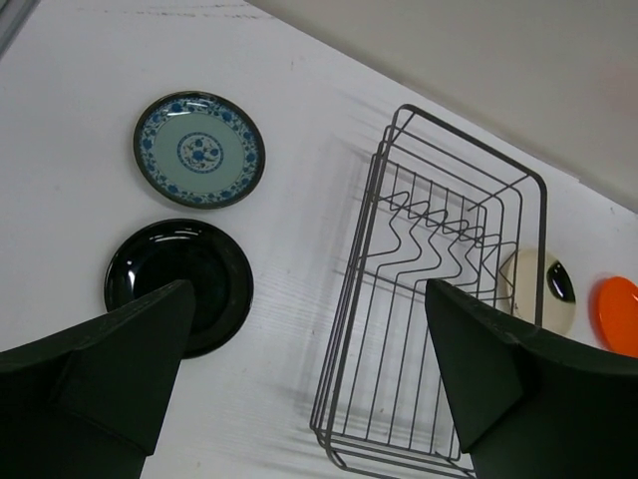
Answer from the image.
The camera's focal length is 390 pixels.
If every pixel's y were replaced by height minus y, which side would the black plate at (171, 249) land on, left or right?
=> Left
If this photo were printed on thin paper and viewed from the back against a light, which side would the black plate at (171, 249) be on, right or left?
=> Right
Suppose the image is mirrored so that its top and bottom trade places. Is the teal plate at (197, 147) then on the right or left side?
=> Left
Is the claim 'the rack at (451, 207) is not on the right side of the photo' correct?
=> No
